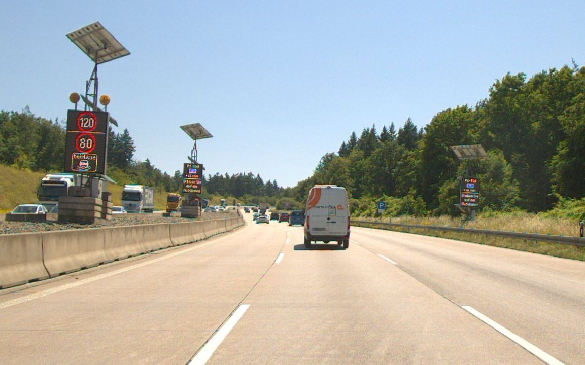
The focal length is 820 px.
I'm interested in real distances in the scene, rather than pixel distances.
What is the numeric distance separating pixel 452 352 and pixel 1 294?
9.88 meters

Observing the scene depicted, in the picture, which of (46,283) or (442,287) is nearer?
(442,287)

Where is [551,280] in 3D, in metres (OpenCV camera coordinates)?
(6.19, 2.23, 19.21)

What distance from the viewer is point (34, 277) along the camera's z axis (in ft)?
59.8

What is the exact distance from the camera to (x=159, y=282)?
18.5 meters

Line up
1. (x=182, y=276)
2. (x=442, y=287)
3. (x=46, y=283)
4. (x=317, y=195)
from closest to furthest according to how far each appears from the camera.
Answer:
(x=442, y=287)
(x=46, y=283)
(x=182, y=276)
(x=317, y=195)

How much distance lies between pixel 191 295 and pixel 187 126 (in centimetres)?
4604

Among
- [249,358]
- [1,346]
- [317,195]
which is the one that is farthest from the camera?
[317,195]

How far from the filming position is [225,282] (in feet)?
60.5

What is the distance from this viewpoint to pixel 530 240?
3712 cm

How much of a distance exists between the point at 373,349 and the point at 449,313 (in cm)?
376

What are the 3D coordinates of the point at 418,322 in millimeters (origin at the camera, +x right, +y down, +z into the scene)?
(1817, 1924, 11674)

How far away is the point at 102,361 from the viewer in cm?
859

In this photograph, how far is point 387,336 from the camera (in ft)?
33.7

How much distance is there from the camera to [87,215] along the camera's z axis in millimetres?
27562

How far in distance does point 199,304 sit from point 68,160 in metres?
16.1

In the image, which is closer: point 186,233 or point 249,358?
point 249,358

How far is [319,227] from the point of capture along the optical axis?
34336mm

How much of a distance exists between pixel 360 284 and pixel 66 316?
7.32 meters

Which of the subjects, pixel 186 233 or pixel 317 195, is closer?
pixel 317 195

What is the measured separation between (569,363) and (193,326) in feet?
16.9

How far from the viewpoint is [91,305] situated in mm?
13923

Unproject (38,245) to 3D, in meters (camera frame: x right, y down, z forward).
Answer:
(-5.70, 1.35, 18.78)
